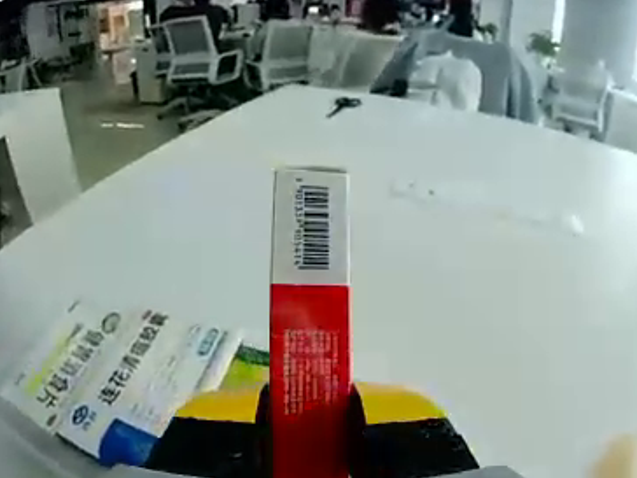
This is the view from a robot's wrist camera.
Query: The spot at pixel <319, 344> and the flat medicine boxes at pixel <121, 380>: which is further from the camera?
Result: the flat medicine boxes at pixel <121, 380>
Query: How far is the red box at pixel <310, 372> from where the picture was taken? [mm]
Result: 102 mm
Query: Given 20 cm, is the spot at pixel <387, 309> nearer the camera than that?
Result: no
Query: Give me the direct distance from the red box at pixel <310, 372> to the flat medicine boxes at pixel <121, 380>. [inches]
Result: 6.2 in
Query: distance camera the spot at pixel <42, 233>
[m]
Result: 0.420 m
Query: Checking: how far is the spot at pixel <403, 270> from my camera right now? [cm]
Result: 39.1 cm
